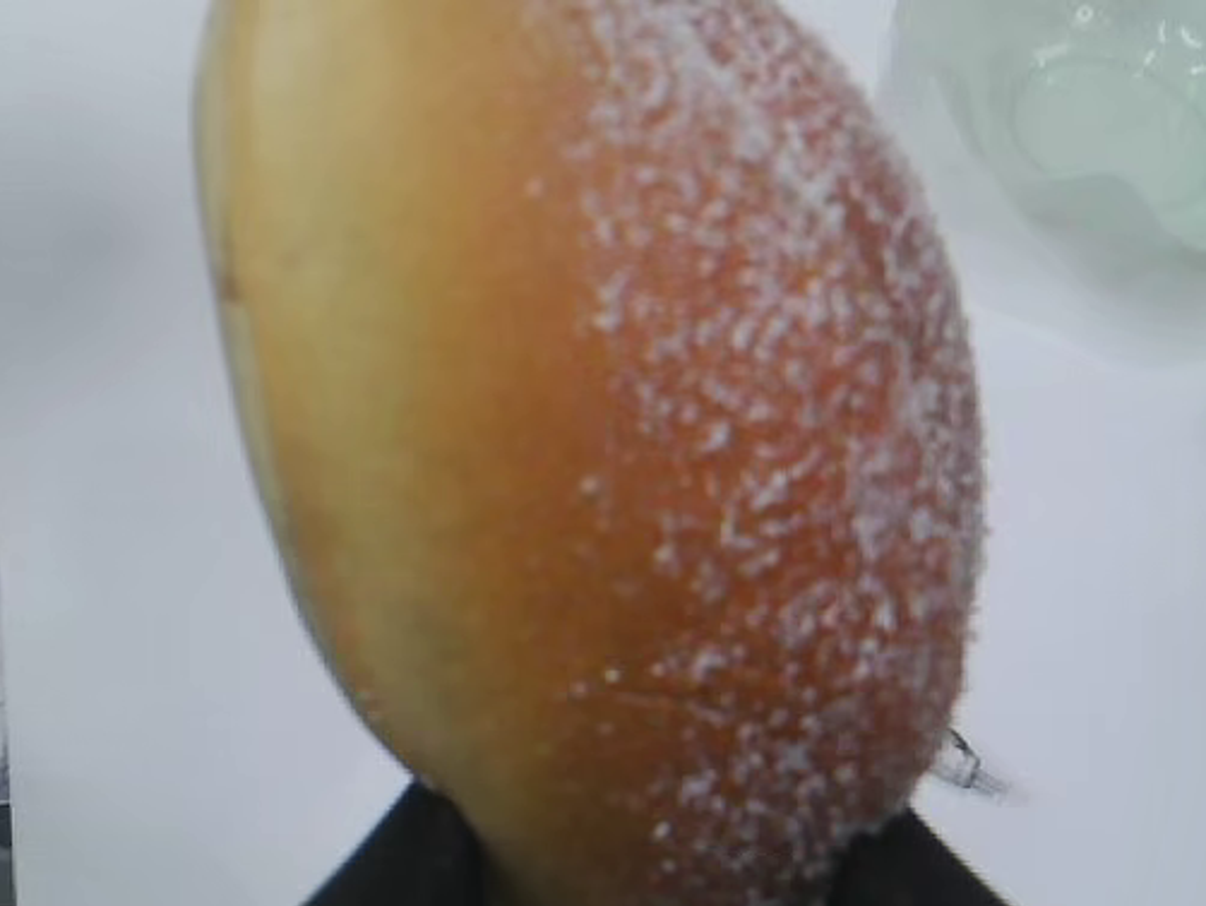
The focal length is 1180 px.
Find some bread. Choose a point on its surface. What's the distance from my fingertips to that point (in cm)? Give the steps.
Where the fingertips would meet: pixel (637, 779), depth ≈ 12.1 cm
Bread: pixel (599, 347), depth ≈ 7.7 cm
Forward = object depth - fingertip depth = 7.7 - 12.1 = -4.4 cm
Right of the fingertips ≈ -0.2 cm
Down from the fingertips ≈ -3.7 cm
Total distance = √(forward² + right² + down²) = √((-4.4)² + (-0.2)² + (-3.7)²) = 5.8 cm
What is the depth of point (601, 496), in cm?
7.9
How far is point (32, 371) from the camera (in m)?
0.416
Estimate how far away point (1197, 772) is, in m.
0.377
